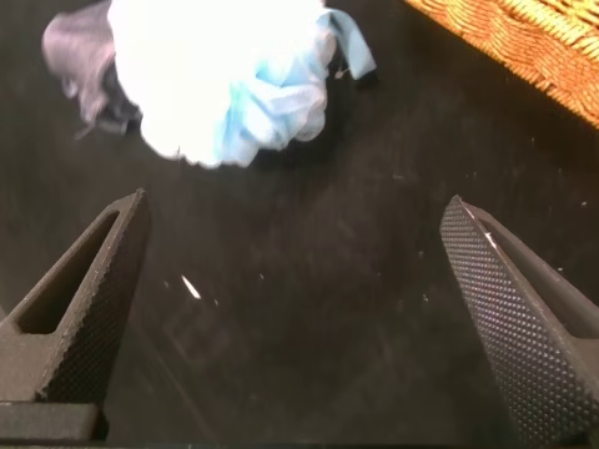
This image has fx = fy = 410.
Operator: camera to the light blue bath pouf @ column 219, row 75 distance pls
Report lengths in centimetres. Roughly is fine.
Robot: 23 centimetres.
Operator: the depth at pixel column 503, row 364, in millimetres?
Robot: 98 millimetres.
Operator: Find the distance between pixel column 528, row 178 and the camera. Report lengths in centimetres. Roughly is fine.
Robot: 26 centimetres.
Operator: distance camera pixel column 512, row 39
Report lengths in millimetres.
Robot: 234 millimetres.
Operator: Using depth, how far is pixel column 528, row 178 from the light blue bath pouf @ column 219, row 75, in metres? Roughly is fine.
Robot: 0.19 metres.
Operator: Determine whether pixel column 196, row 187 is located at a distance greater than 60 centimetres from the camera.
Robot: No.
